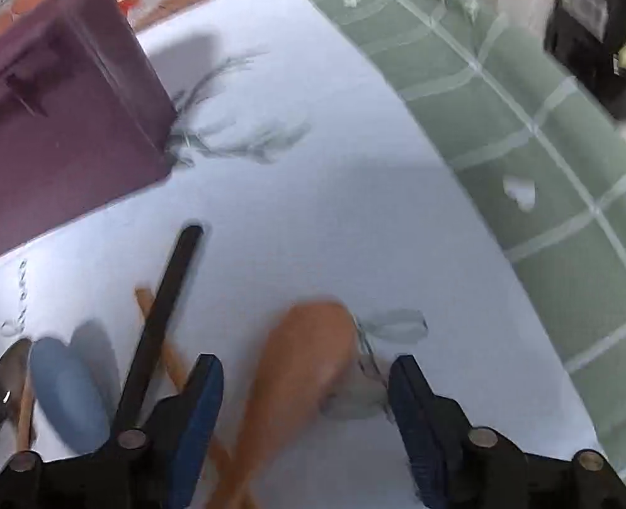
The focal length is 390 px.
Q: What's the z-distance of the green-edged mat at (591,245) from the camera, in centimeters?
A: 12.7
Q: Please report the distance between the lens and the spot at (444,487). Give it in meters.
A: 0.067
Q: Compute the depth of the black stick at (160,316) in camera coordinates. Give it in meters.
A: 0.150
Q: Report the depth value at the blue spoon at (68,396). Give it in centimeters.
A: 12.7
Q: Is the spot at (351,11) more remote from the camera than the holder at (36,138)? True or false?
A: True.
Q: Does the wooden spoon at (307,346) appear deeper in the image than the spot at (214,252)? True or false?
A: False.
